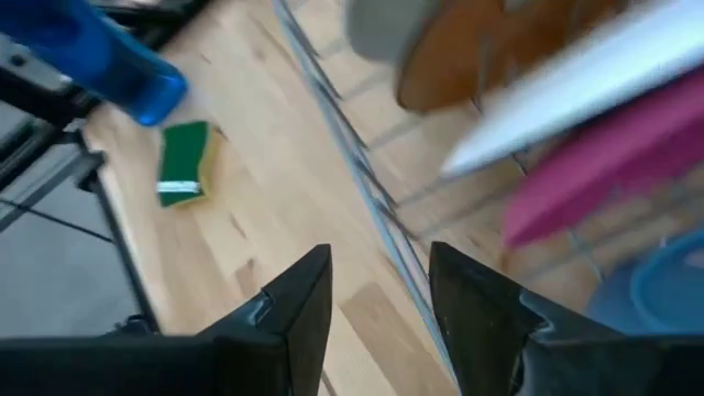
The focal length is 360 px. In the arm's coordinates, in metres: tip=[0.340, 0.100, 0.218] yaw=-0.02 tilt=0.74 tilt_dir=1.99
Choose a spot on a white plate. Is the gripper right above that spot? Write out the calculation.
White plate: pixel (644, 48)
Where the gripper would land: (460, 290)
Error right in the image ≈ 0.083 m
Error up in the image ≈ 0.065 m
Image right, in the arm's axes = (cos(yaw), sin(yaw)) = (cos(-0.02), sin(-0.02)) = (1.000, -0.020)
Image up, in the arm's axes = (-sin(yaw), cos(yaw)) = (0.020, 1.000)
Move = error right × image right + error up × image up = 0.083 × (1.000, -0.020) + 0.065 × (0.020, 1.000) = (0.084, 0.063) m
New position = tip + move = (0.340, 0.100) + (0.084, 0.063) = (0.424, 0.163) m
Length of the move = √(0.084² + 0.063²) = 0.105 m
Lined up (within 0.02 m)? 0.105 ≥ 0.02, so no
